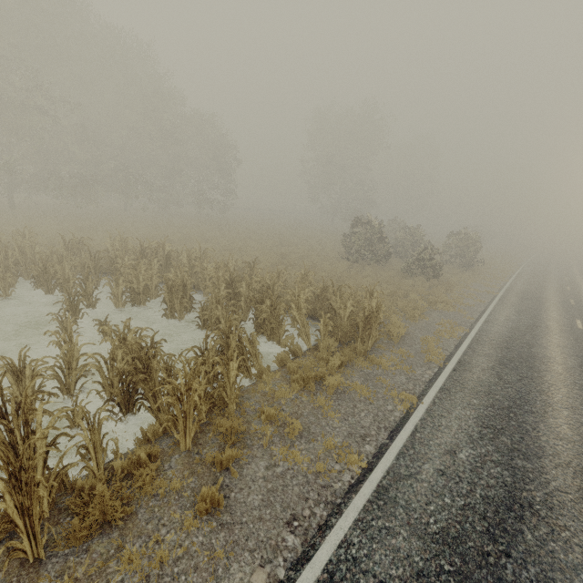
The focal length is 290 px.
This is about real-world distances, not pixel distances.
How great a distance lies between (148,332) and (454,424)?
9.52 metres

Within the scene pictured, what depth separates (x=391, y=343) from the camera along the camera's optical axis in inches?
411

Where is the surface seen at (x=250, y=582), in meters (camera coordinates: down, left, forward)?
(3.60, 0.51, 3.61)

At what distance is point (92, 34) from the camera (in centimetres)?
2519

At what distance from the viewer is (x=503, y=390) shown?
8.05 metres

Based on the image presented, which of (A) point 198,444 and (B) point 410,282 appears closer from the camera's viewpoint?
(A) point 198,444

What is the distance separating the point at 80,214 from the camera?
27203 millimetres

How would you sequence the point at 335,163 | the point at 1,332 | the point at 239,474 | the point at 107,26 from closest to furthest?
the point at 239,474 < the point at 1,332 < the point at 107,26 < the point at 335,163

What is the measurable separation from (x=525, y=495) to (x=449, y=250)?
24591mm

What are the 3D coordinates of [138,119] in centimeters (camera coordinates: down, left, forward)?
(-1615, 1435, 2742)

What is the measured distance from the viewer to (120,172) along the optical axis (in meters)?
29.1

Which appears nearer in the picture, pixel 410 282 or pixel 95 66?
pixel 410 282

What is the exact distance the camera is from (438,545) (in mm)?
4102

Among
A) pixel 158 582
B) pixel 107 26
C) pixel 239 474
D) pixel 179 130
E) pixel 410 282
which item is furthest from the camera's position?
pixel 179 130

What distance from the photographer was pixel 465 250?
25.1m

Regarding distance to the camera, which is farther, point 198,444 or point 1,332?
point 1,332

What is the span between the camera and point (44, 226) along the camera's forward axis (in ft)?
64.1

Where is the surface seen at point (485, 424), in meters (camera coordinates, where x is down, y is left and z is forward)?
(3.03, -4.39, 6.62)

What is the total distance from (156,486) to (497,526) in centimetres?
529
